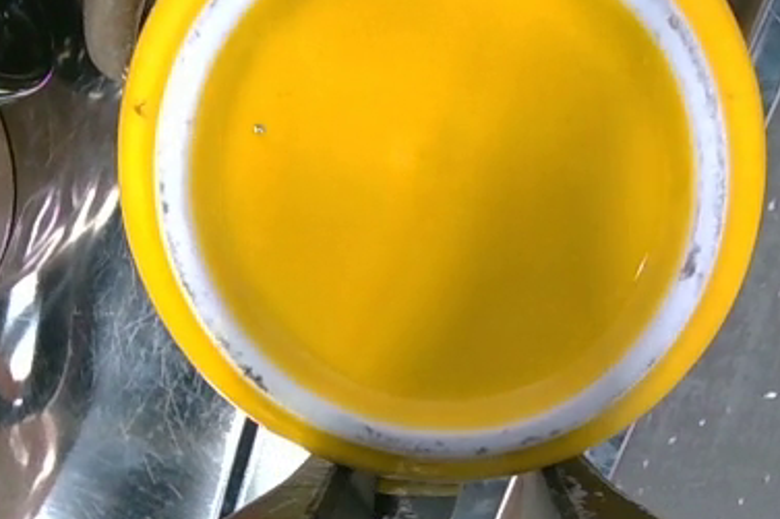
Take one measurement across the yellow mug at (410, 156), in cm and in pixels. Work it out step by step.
True size ≈ 7.8 cm
Opposite edges: (121, 156), (762, 156)
Size in the image = 762 − 121 = 641 px
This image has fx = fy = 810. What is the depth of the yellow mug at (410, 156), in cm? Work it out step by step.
Depth = focal length × true size / size in the image = 810 × 7.8 / 641 = 9.9 cm
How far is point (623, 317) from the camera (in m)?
0.104
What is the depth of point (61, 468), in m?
0.205
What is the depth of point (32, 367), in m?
0.196
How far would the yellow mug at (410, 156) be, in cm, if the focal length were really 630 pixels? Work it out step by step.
Depth = focal length × true size / size in the image = 630 × 7.8 / 641 = 7.7 cm
